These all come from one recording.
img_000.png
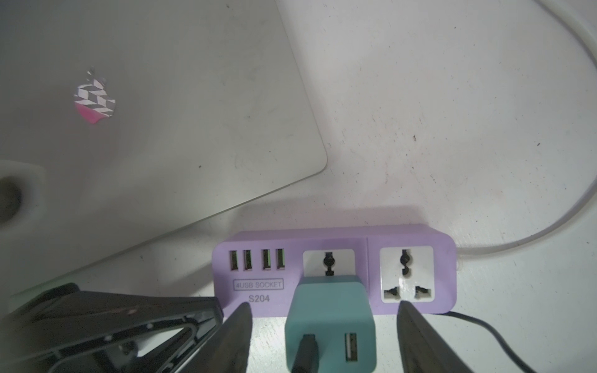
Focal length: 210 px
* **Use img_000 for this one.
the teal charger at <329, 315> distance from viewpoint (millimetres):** 93
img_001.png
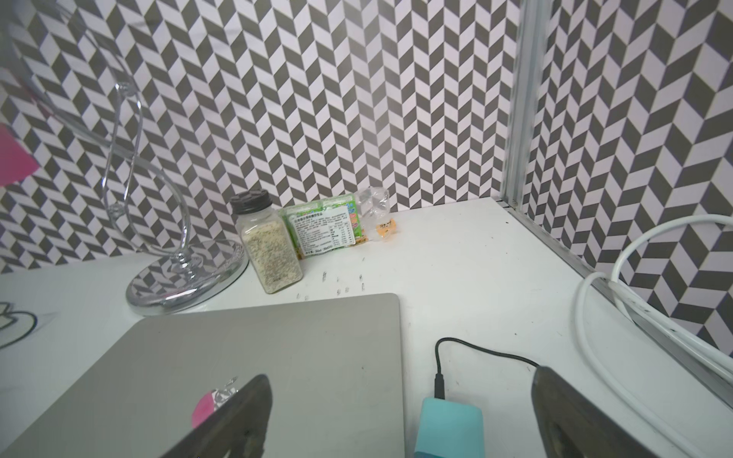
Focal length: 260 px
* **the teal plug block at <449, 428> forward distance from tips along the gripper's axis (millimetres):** 32
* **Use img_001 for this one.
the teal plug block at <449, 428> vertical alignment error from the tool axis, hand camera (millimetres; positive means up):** -86
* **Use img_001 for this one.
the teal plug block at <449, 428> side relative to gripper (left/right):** right
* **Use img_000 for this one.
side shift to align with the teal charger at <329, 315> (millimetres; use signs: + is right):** +10
